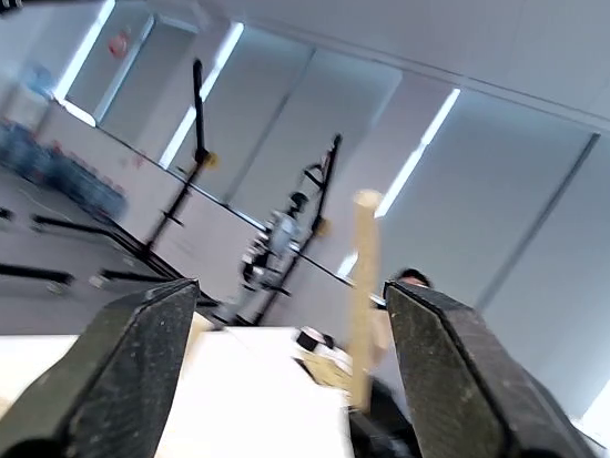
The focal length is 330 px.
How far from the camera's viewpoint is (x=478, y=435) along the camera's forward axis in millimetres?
53

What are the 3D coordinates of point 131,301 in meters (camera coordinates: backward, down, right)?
(-0.071, 0.016, -0.037)

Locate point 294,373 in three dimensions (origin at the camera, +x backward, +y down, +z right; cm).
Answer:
(-87.8, 39.1, -2.9)

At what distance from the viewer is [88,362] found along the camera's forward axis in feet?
0.179

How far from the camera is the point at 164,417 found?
75 mm

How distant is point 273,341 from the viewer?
0.997 meters

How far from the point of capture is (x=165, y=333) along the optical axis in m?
0.076

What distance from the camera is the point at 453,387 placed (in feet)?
0.199

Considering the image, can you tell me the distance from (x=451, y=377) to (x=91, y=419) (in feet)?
0.203

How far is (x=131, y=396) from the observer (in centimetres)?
6.0

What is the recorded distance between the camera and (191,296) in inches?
3.56

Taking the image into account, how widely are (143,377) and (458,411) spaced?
0.061 meters

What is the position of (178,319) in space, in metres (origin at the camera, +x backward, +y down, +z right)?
(-0.084, 0.023, -0.033)

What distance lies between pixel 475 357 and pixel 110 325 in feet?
0.223

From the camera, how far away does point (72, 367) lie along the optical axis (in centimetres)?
5.3
